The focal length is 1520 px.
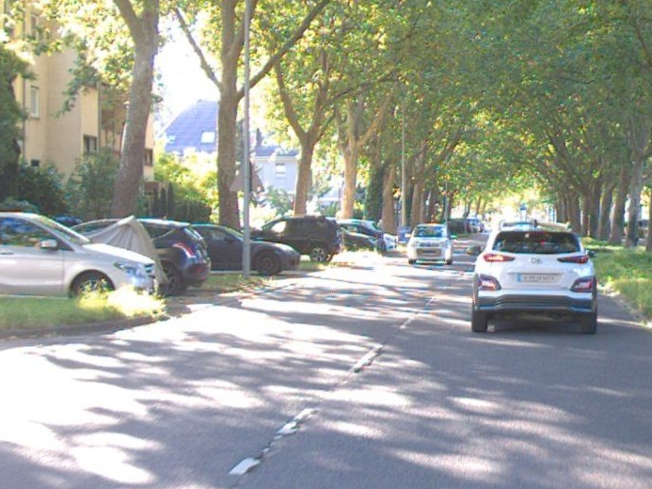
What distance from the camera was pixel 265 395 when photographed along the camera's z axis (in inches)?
557

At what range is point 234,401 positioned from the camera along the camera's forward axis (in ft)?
44.7

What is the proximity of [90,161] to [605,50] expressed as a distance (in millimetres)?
22067

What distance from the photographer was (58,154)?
6379 cm

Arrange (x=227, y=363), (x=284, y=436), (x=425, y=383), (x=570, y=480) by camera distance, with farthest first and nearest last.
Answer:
(x=227, y=363)
(x=425, y=383)
(x=284, y=436)
(x=570, y=480)

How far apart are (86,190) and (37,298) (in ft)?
103

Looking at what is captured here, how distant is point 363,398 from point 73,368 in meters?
3.96

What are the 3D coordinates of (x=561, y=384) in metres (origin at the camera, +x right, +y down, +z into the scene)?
(2.37, 1.35, 15.24)

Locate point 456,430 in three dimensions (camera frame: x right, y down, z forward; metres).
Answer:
(1.01, 1.37, 11.74)

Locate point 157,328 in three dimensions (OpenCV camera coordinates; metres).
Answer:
(-2.40, 1.16, 22.46)

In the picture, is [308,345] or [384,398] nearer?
[384,398]

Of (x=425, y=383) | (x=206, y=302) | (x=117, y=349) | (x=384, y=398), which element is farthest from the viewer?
(x=206, y=302)

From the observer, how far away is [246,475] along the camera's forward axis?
9.61m

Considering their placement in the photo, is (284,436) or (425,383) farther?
(425,383)

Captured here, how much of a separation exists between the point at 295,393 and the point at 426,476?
477 centimetres

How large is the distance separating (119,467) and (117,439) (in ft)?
4.46

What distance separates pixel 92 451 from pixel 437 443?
2.41 m

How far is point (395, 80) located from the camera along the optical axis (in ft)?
217

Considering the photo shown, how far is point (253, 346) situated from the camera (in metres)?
19.3

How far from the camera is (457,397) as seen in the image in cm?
1392

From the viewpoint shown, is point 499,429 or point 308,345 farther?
point 308,345

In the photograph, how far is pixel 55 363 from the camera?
16.9 m

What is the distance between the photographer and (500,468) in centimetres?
990
